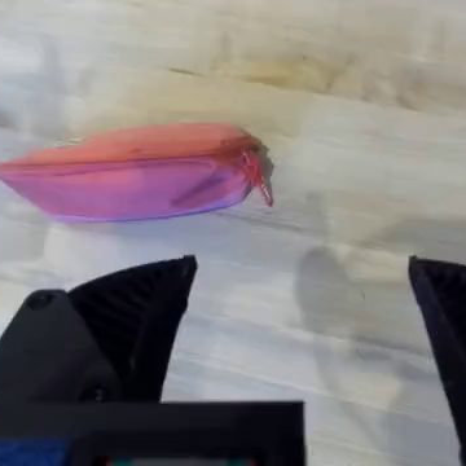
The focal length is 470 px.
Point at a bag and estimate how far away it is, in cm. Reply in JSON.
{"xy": [131, 171], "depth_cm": 38.9}
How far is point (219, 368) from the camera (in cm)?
46.4
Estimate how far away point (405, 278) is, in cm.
44.6
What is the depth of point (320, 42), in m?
0.461
